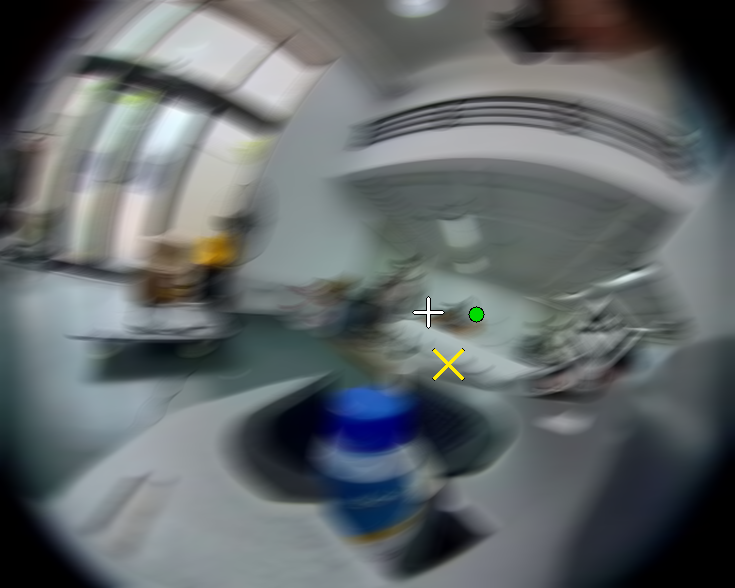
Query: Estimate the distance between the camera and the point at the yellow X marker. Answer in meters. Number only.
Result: 0.5
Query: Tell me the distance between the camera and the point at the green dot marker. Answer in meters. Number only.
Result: 6.2
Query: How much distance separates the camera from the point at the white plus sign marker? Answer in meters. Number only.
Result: 7.3
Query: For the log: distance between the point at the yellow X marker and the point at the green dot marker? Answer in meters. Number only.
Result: 7.0
